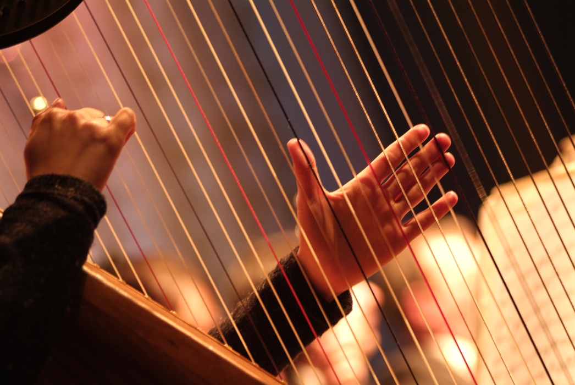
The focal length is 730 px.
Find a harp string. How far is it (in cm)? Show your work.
Position in the image: (166, 194)
Edge pixels: (86, 4), (224, 340)
Apparent size = √((224 − 86)² + (340 − 4)²) = 363 px
Physical size ≈ 31.0 cm
Distance = focal length × physical size ÷ apparent size = 730 × 31.0 ÷ 363 = 62.3 cm
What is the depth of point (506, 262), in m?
0.85
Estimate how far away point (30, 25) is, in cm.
52.3
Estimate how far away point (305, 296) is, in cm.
70.5
